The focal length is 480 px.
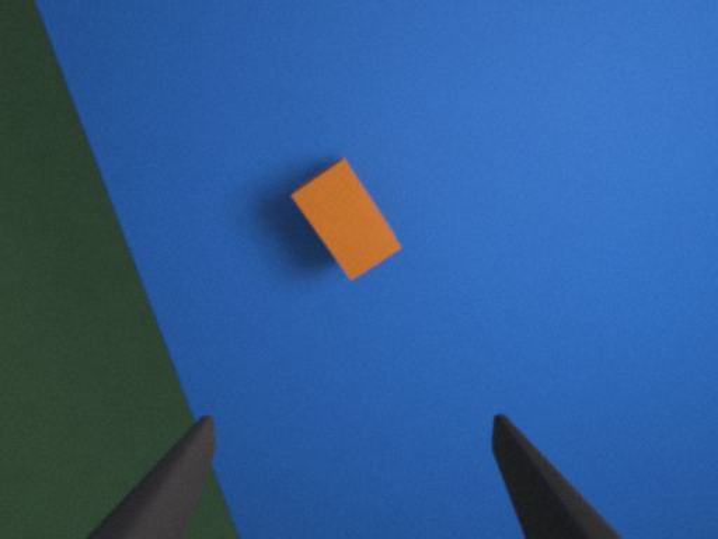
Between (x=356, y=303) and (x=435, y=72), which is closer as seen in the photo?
(x=435, y=72)

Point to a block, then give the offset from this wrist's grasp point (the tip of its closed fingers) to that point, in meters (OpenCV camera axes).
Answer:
[345, 218], offset (-0.008, -0.074, 0.210)

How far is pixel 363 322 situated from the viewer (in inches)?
16.29

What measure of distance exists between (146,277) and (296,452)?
209mm

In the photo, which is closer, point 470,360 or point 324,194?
point 324,194

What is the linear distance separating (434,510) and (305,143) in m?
0.367

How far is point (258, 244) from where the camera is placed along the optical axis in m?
0.392

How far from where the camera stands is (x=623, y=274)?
0.409m

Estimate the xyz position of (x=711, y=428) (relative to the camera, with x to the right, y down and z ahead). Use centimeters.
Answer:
(33.5, 15.1, 45.5)

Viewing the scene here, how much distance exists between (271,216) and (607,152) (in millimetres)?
273

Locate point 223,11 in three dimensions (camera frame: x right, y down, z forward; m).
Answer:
(-0.097, -0.185, 0.344)

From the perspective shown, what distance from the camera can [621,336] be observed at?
425 mm

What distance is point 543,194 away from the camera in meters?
0.388

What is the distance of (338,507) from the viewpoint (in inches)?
18.34

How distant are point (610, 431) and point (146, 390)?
1.107 m

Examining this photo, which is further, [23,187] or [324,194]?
[23,187]

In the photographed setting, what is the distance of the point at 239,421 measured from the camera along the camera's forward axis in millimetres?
436

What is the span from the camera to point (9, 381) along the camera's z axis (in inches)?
47.35
